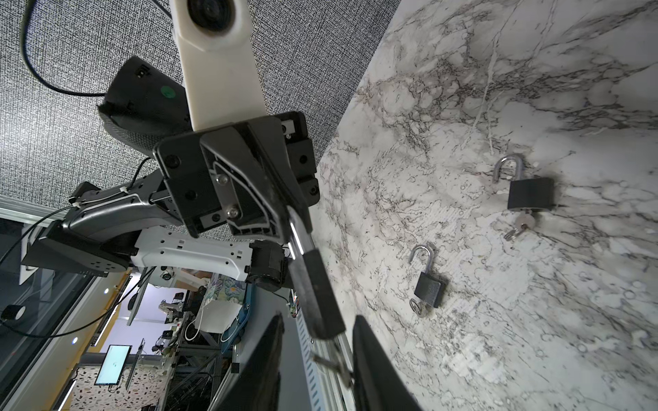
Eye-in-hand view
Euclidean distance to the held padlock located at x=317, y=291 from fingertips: 2.3 centimetres
